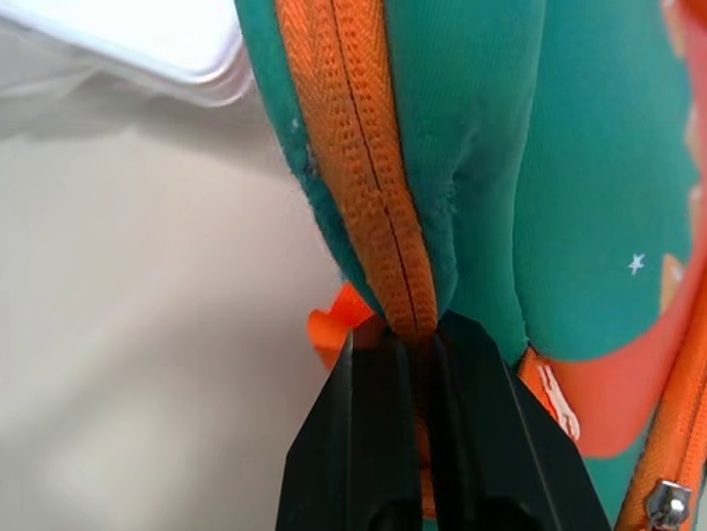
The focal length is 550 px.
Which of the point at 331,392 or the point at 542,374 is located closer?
the point at 331,392

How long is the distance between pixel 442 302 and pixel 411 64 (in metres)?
0.032

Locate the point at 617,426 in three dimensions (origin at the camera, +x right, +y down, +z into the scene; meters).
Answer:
(0.062, 0.038, 0.127)

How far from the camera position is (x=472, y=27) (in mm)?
66

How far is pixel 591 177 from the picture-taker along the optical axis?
106 millimetres

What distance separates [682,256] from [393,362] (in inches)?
4.02

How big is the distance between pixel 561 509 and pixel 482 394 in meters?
0.016

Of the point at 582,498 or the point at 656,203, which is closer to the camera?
the point at 582,498

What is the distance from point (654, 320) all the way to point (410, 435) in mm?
93

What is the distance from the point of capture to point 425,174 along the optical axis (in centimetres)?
7.0

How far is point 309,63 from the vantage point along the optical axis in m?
0.067

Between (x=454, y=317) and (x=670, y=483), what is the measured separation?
0.305 feet

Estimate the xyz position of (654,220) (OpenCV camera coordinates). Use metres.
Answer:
(0.068, -0.010, 0.122)

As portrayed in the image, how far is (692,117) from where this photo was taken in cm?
14.1

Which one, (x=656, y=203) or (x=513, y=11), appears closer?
(x=513, y=11)

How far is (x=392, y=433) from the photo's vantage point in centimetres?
6.4

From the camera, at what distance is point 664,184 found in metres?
0.122

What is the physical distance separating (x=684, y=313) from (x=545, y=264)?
0.221ft

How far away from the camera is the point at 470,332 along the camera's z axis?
0.076m

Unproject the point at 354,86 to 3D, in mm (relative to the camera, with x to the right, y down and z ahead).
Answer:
(0, -21, 67)

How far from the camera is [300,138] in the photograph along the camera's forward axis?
2.76 inches
